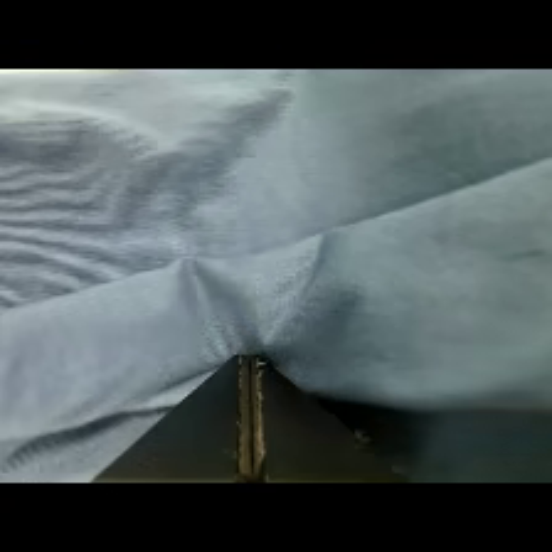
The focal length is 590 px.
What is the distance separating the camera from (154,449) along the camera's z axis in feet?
0.241
